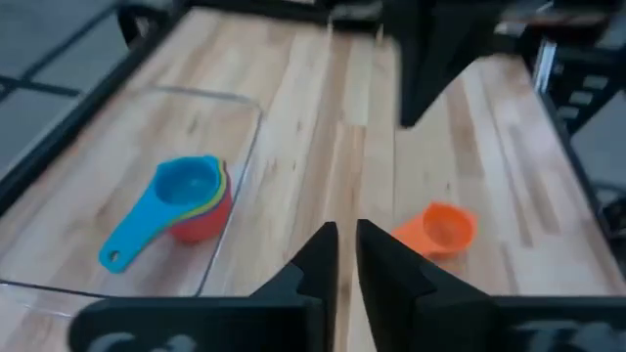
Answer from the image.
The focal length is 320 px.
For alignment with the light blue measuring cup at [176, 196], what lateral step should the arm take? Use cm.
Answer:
Left by 15.2 centimetres.
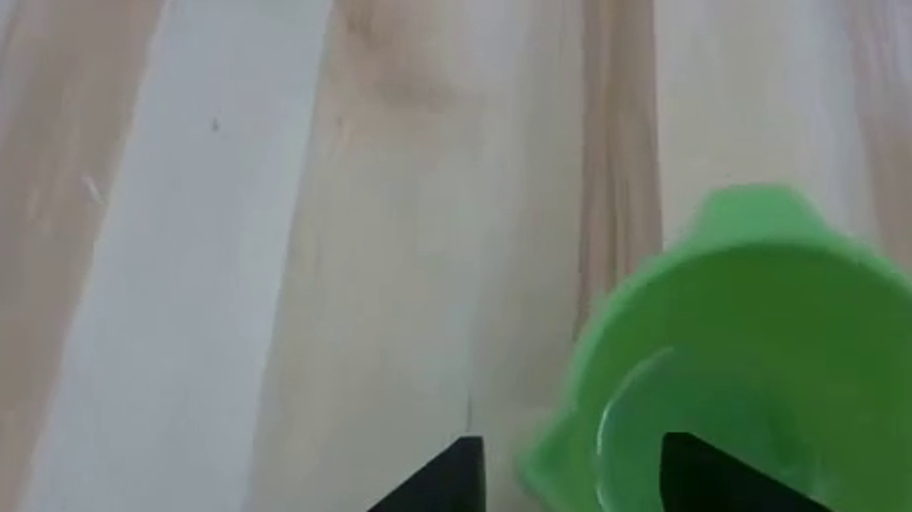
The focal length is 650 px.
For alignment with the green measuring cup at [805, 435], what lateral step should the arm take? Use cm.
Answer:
Right by 4.9 centimetres.
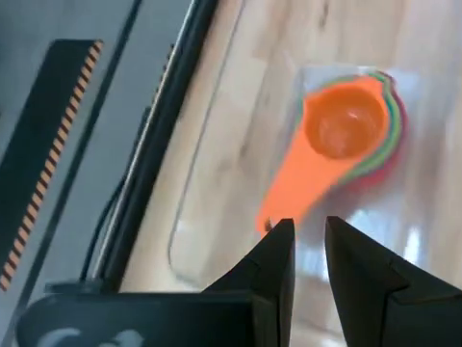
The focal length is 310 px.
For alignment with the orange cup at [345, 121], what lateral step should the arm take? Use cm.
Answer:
Right by 3.8 centimetres.
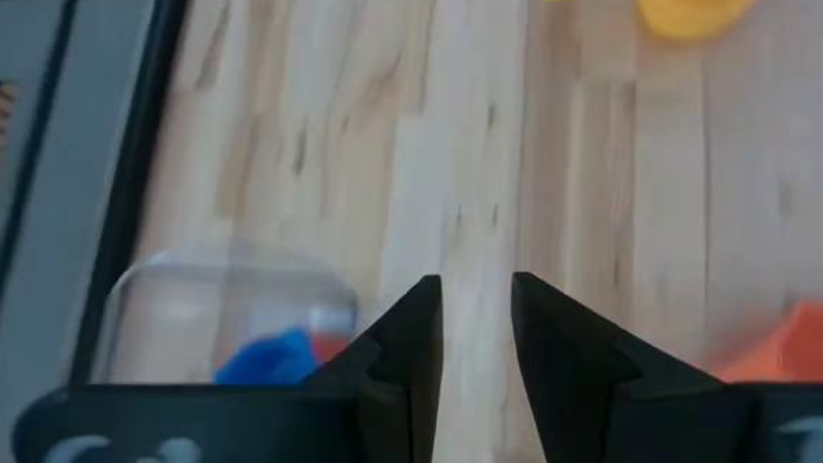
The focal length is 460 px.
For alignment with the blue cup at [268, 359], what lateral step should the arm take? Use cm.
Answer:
Left by 11.4 centimetres.
